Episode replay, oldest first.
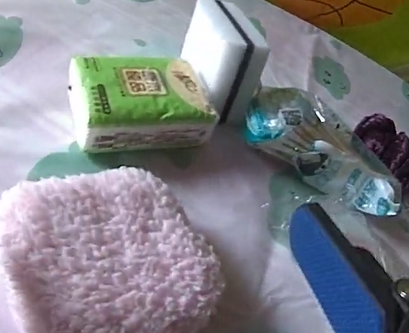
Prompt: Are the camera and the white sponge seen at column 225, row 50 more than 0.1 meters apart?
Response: yes

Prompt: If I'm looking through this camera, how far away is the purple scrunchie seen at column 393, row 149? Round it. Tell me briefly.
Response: Approximately 0.24 meters.

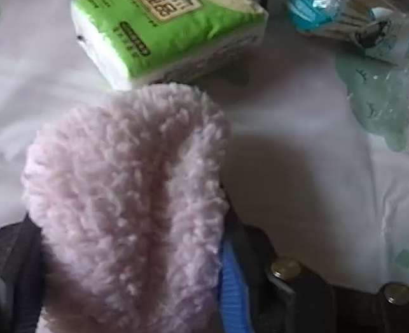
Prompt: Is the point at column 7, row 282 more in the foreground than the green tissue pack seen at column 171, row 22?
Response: yes

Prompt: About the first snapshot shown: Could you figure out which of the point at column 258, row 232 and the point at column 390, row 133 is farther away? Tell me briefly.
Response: Looks like the point at column 390, row 133.

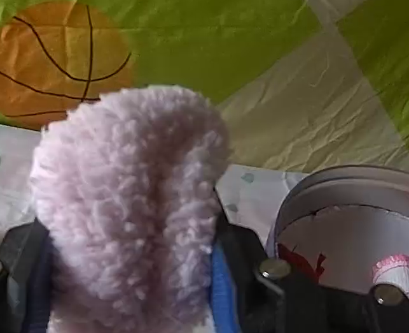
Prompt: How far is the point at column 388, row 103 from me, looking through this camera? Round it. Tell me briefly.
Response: 0.42 meters, roughly.

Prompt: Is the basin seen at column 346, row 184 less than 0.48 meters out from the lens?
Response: yes

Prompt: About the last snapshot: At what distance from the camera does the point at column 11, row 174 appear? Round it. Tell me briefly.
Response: About 0.33 meters from the camera.

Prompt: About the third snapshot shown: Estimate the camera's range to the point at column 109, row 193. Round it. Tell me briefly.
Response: 0.09 meters, roughly.

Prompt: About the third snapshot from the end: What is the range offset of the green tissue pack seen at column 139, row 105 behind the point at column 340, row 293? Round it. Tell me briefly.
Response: Around 0.09 meters deeper.

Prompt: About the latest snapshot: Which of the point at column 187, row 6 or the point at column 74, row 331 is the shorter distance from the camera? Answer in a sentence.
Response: The point at column 74, row 331 is closer to the camera.

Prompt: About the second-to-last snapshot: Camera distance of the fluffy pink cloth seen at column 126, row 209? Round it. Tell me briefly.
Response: Roughly 0.09 meters.

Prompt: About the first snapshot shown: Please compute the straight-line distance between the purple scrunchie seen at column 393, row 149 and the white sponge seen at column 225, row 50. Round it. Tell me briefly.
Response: About 0.13 meters, straight-line.

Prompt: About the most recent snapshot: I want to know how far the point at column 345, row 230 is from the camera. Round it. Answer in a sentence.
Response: I'd estimate 0.34 meters.

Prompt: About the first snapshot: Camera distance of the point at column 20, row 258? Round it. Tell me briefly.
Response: About 0.11 meters.

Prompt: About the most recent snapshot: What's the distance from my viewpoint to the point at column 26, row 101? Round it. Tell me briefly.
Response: 0.35 meters, roughly.

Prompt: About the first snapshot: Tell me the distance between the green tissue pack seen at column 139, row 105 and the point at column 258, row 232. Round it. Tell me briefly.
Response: 0.09 meters or so.

